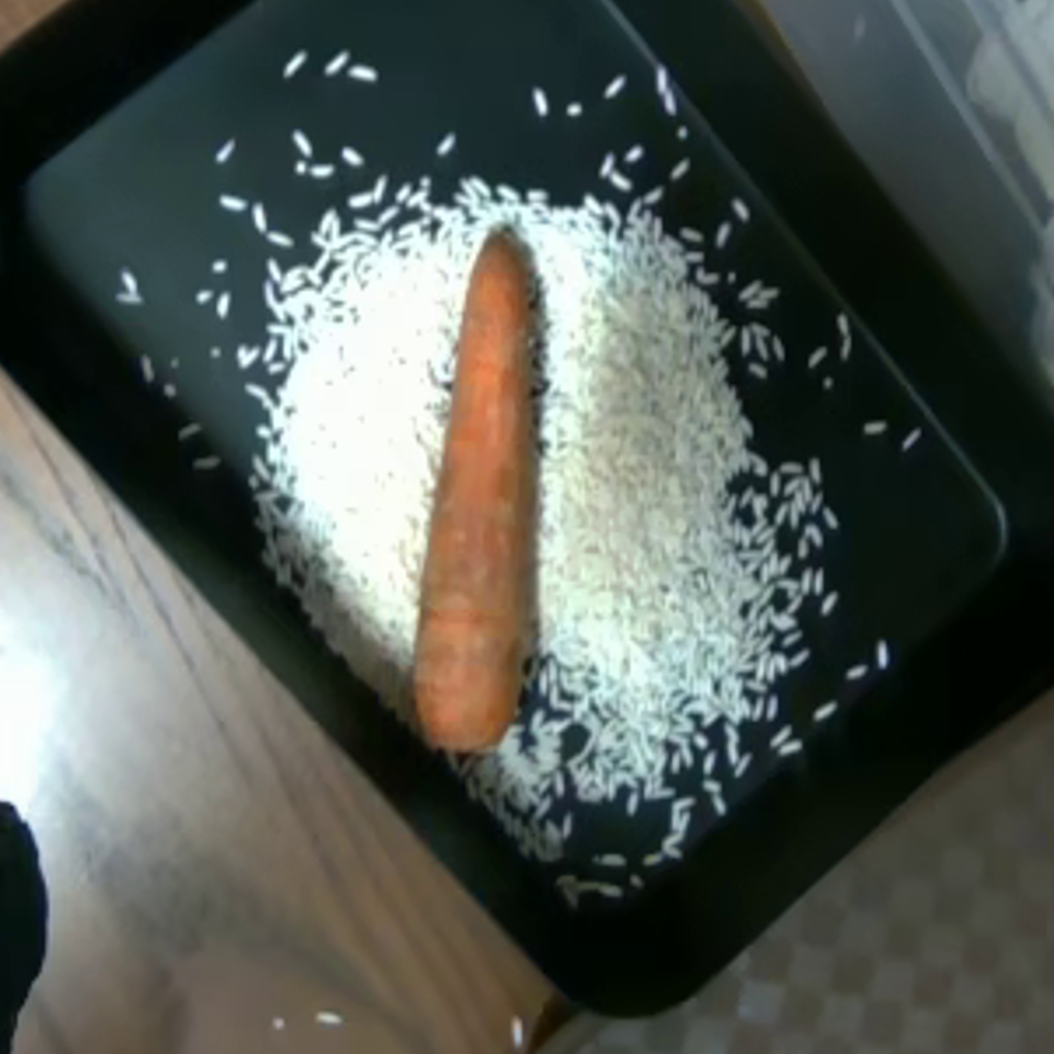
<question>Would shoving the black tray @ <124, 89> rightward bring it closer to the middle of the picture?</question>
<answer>Yes.</answer>
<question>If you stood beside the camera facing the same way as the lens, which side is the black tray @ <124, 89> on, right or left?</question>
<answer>Left.</answer>
